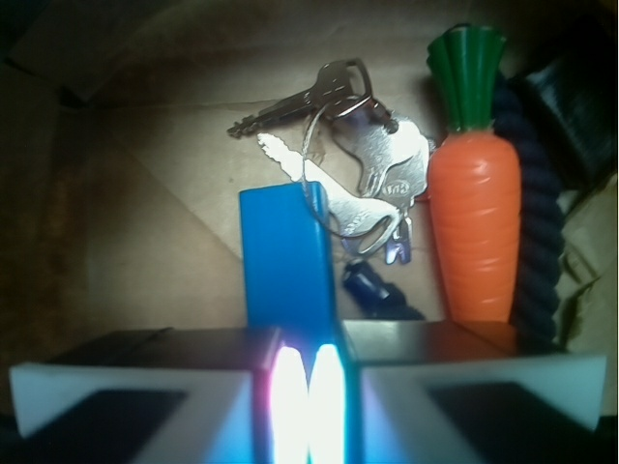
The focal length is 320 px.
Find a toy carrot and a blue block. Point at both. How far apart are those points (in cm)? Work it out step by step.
Toy carrot: pixel (474, 171), depth ≈ 9.3 cm
Blue block: pixel (286, 244), depth ≈ 11.5 cm
Gap across the image ≈ 6.0 cm
Depth gap = 11.5 − 9.3 = 2.2 cm
Distance = √(gap across the image² + depth gap²) = √(6.0² + 2.2²) = 6.4 cm
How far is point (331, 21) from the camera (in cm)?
11.6
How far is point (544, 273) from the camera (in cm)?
10.2
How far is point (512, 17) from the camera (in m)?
0.11
